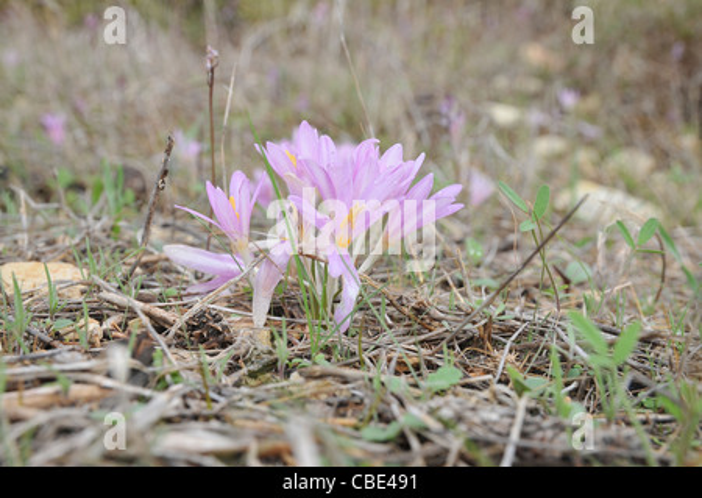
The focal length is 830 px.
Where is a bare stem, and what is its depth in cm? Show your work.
Position in the image: (153, 205)
Edges: (128, 280), (172, 136)
Size in pixels = √((172 − 128)² + (280 − 136)²) = 151 px
True size ≈ 6.6 cm
Depth = focal length × true size / size in pixels = 830 × 6.6 / 151 = 36.3 cm
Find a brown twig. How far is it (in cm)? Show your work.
Position in the image: (211, 119)
Edges: (208, 250), (211, 47)
Size in pixels = √((211 − 208)² + (250 − 47)²) = 203 px
True size ≈ 9.4 cm
Depth = focal length × true size / size in pixels = 830 × 9.4 / 203 = 38.4 cm
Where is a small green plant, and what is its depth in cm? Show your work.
Position in the image: (534, 225)
Edges: (503, 181), (559, 308)
Size in pixels = √((559 − 503)² + (308 − 181)²) = 139 px
True size ≈ 6.0 cm
Depth = focal length × true size / size in pixels = 830 × 6.0 / 139 = 35.8 cm
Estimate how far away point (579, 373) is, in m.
0.339
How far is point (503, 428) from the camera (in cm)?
29.3
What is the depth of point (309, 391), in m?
0.306
